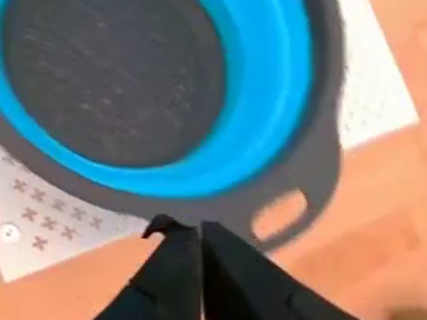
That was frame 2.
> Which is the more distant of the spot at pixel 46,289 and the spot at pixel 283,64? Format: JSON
{"estimate": "spot at pixel 46,289"}
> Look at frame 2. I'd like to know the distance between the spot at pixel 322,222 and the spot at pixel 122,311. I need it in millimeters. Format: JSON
{"estimate_mm": 463}
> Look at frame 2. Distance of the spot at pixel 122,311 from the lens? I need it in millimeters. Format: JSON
{"estimate_mm": 66}
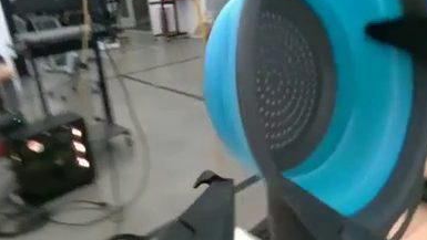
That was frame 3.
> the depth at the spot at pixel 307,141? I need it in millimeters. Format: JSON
{"estimate_mm": 272}
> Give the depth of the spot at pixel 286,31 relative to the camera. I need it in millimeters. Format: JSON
{"estimate_mm": 266}
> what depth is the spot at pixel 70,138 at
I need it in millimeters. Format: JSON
{"estimate_mm": 2382}
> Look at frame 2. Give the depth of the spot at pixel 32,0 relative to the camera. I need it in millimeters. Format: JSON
{"estimate_mm": 265}
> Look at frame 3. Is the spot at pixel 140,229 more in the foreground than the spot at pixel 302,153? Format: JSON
{"estimate": false}
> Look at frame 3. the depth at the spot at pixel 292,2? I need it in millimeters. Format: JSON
{"estimate_mm": 266}
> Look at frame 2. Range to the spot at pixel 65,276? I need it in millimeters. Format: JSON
{"estimate_mm": 385}
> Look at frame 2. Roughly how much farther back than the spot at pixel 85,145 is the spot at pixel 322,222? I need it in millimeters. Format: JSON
{"estimate_mm": 246}
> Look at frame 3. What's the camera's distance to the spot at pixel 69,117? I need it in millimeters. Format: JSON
{"estimate_mm": 2431}
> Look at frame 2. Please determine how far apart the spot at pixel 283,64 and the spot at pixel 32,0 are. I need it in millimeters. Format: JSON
{"estimate_mm": 143}
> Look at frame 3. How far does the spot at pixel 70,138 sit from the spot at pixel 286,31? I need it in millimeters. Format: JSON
{"estimate_mm": 2350}
